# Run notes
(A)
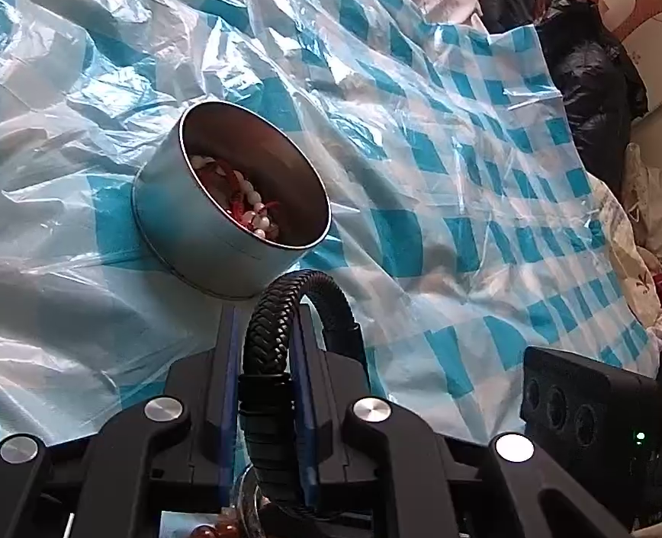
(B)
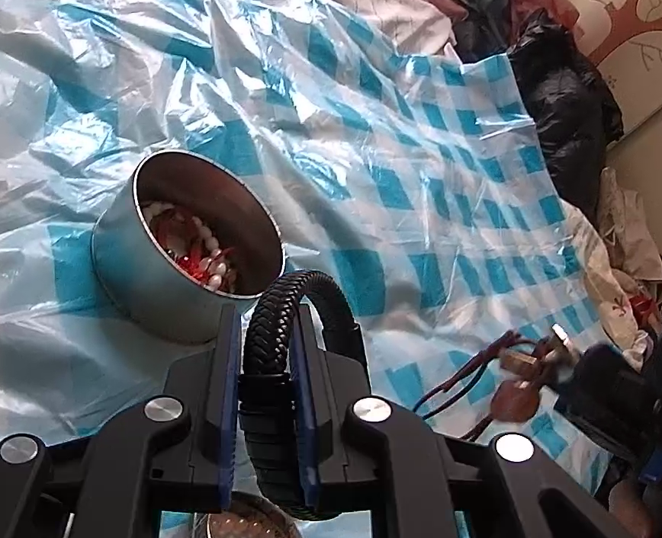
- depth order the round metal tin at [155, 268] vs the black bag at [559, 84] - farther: The black bag
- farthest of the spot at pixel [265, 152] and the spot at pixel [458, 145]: The spot at pixel [458, 145]
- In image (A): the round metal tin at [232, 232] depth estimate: 0.20 m
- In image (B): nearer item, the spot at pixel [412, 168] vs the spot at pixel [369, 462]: The spot at pixel [369, 462]
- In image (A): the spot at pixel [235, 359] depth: 0.10 m
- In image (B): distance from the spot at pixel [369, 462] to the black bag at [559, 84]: 1.12 m
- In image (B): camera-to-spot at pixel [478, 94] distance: 0.92 m
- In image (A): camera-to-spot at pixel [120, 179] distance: 0.22 m
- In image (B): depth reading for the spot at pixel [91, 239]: 0.23 m
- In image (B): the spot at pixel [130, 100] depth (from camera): 0.29 m
